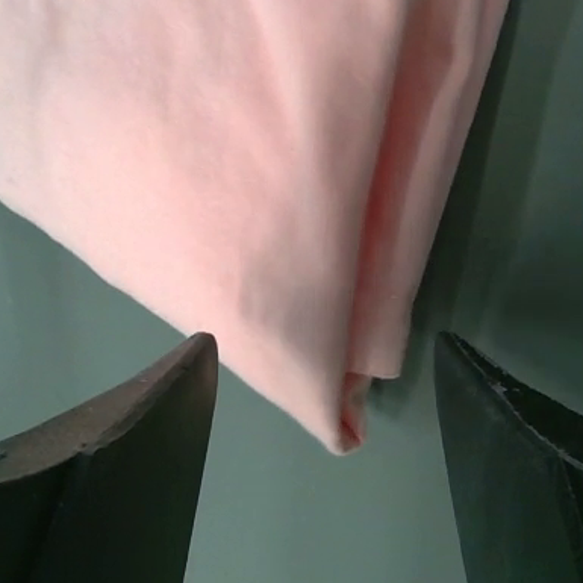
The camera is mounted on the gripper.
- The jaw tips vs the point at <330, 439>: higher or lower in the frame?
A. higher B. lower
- A
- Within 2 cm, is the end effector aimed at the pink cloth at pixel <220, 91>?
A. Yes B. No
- B
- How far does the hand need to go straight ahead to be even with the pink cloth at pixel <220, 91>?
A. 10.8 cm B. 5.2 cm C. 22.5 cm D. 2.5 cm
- B
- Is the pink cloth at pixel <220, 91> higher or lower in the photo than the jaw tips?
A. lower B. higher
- B
